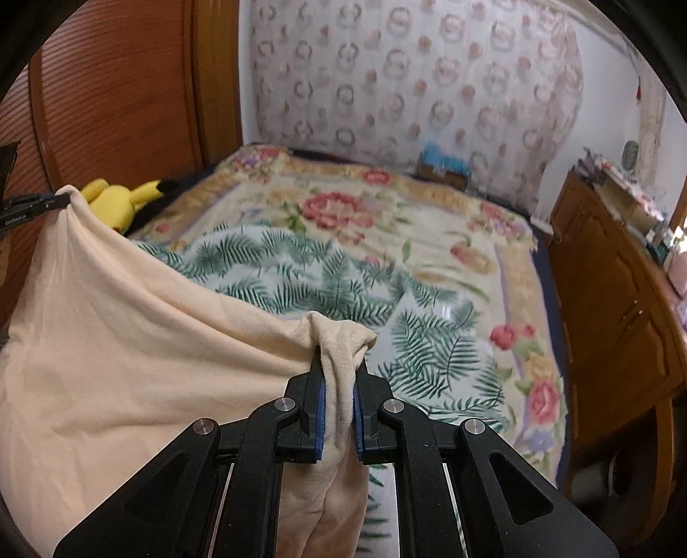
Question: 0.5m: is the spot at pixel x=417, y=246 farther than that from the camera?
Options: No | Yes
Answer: Yes

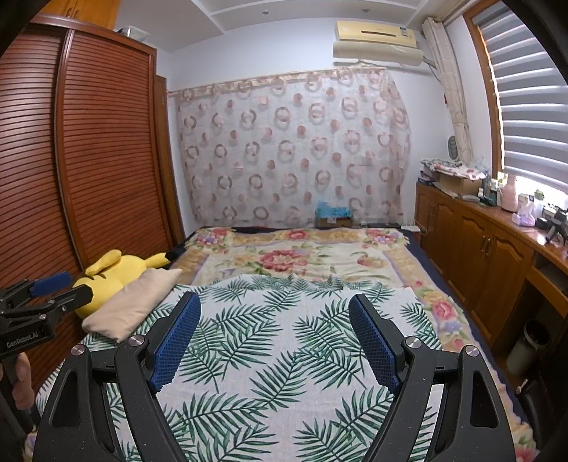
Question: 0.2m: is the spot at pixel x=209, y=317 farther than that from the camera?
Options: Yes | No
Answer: Yes

